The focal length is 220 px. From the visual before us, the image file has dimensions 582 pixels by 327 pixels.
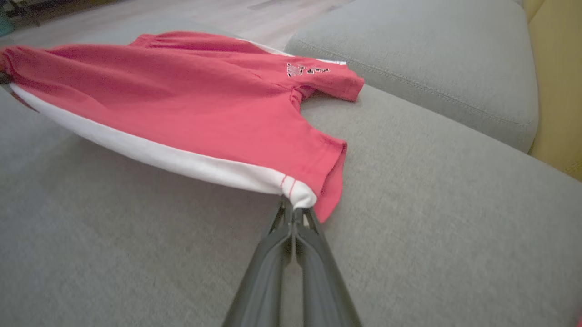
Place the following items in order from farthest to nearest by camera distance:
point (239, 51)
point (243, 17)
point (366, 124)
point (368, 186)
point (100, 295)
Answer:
point (243, 17), point (239, 51), point (366, 124), point (368, 186), point (100, 295)

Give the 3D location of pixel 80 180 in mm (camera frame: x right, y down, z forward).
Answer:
(-168, -1, 174)

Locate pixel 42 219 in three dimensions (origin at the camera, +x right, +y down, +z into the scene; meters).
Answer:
(-0.183, 0.028, 0.157)

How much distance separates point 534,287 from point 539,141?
308 mm

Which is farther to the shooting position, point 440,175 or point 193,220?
point 440,175

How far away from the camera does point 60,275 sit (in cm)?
14.0

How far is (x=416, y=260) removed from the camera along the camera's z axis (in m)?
0.171

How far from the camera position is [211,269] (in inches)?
5.91

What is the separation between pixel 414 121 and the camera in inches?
10.89

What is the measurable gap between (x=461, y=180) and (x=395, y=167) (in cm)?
7.3

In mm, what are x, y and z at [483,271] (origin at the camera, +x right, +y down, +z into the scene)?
(152, 72, 173)

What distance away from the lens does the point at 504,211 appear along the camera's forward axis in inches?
8.41

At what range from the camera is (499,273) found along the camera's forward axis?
175 mm

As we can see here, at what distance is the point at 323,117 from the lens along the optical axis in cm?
24.9

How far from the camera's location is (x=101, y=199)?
167 millimetres

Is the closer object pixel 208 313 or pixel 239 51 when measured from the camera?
pixel 208 313

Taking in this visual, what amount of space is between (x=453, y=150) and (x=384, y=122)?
0.084 metres

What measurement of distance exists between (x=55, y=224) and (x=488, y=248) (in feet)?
1.123

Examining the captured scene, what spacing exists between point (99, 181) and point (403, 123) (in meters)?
0.311

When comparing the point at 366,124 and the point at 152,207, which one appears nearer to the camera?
the point at 152,207

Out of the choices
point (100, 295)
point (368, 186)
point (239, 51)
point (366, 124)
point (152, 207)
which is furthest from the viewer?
point (239, 51)

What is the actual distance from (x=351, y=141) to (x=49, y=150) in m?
0.278

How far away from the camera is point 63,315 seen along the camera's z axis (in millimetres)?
130
